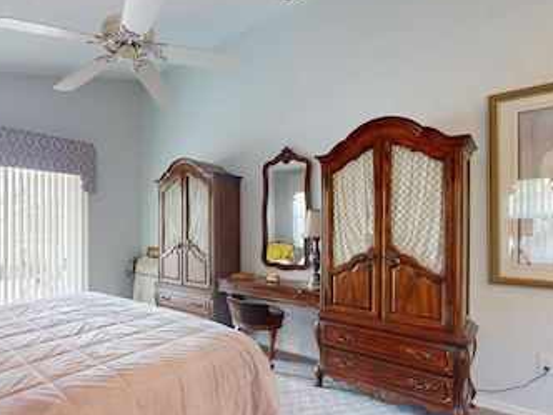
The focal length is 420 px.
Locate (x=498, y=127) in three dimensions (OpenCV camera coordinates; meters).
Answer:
(1.40, -0.52, 3.21)

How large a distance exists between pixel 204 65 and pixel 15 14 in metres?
1.60

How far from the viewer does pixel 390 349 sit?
2.98m

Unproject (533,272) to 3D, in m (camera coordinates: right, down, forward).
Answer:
(1.57, 0.42, 3.10)

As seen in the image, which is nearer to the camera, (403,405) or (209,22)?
(403,405)

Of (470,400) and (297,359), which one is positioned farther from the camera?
(297,359)

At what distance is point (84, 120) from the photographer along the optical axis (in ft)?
15.4

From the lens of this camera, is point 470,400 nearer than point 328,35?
Yes

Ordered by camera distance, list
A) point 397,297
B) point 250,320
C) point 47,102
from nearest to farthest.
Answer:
point 397,297
point 250,320
point 47,102

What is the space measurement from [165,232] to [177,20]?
211cm

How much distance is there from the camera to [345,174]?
3311 mm

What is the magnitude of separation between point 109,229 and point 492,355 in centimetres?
399

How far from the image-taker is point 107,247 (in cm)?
495

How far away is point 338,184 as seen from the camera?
10.9 ft

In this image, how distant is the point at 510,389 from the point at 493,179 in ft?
4.59

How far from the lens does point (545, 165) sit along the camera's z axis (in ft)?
10.1

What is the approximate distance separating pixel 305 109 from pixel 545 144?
5.90ft

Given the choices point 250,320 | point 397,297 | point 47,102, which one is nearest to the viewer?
point 397,297

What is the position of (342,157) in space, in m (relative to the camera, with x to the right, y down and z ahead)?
(0.43, -0.36, 3.30)

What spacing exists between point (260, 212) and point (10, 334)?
287 centimetres

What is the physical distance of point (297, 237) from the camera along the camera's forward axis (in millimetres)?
4056

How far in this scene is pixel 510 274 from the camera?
3.18 m

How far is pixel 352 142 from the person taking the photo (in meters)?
3.25
